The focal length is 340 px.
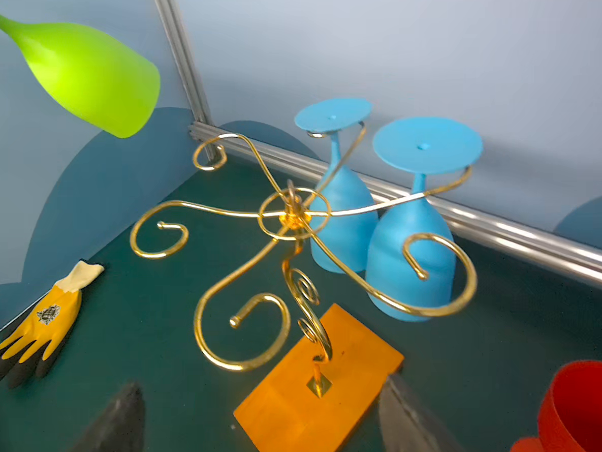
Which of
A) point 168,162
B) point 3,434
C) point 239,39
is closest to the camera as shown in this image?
point 3,434

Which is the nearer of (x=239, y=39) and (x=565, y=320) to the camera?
(x=565, y=320)

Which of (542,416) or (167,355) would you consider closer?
(542,416)

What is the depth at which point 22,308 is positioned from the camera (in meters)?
0.719

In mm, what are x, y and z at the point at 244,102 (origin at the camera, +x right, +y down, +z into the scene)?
(-142, -281, 807)

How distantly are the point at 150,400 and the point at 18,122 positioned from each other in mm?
555

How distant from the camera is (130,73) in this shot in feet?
0.893

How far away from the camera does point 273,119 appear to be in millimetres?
778

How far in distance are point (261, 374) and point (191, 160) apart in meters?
0.653

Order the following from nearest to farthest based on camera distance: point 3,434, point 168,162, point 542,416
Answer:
point 542,416
point 3,434
point 168,162

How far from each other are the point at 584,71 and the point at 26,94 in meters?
0.873

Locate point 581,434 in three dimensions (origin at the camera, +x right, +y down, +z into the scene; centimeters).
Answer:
(25.5, 17.9, 37.0)

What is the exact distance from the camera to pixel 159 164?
0.890 m

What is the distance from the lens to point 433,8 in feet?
1.529

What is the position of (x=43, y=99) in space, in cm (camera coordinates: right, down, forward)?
(-52.6, -24.0, 61.7)

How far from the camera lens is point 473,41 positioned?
0.465m

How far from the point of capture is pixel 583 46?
40.8 centimetres

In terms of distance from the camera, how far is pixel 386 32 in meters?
0.520

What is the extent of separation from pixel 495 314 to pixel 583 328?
0.101 meters

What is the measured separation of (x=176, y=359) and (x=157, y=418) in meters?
0.084

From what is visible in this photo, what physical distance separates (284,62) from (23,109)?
0.527 meters

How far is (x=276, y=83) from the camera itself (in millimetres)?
710
